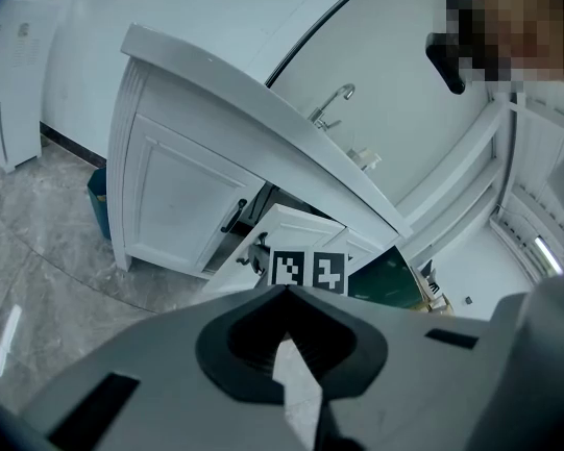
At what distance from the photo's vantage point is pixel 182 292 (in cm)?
61.6

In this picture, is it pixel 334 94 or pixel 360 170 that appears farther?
pixel 334 94

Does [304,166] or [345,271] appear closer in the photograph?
[345,271]

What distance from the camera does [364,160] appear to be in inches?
28.89

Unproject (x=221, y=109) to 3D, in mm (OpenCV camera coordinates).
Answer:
(-99, -184, 204)

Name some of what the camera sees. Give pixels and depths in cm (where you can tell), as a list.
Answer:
- open door (296, 231)
- faucet (317, 114): 56.2 cm

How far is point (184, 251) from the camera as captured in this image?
0.45 meters

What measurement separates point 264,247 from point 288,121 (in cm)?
23.6

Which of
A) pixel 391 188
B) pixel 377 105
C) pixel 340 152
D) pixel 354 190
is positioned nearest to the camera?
pixel 340 152

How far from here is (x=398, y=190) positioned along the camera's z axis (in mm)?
1223

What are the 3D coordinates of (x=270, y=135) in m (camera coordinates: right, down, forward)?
(-0.021, -0.157, 0.248)

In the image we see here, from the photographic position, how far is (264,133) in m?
0.24

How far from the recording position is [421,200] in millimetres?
1187

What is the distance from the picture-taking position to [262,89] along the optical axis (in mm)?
170

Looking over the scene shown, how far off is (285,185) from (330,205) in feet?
0.45

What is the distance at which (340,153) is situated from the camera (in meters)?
0.27

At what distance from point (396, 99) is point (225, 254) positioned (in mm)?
1322

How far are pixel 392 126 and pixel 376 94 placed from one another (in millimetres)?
261
